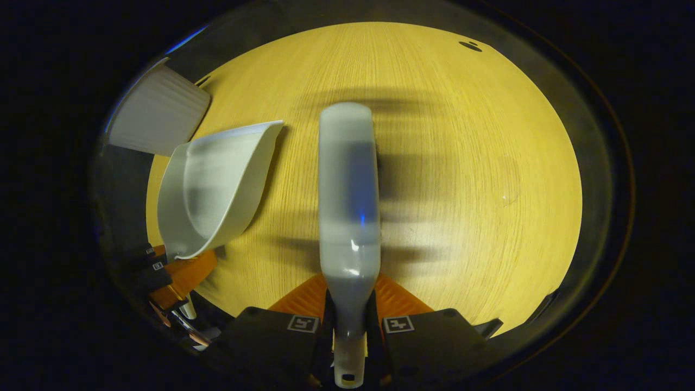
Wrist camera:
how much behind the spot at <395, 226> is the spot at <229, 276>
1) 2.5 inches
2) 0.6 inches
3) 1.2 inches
3
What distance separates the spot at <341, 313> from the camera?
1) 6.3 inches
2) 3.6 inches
2
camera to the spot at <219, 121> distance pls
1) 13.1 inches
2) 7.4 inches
2
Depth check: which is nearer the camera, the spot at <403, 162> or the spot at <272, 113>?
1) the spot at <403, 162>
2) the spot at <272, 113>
1
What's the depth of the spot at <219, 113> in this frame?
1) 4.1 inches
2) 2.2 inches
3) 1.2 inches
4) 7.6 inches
4
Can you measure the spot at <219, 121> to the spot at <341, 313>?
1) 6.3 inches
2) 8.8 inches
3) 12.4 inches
3
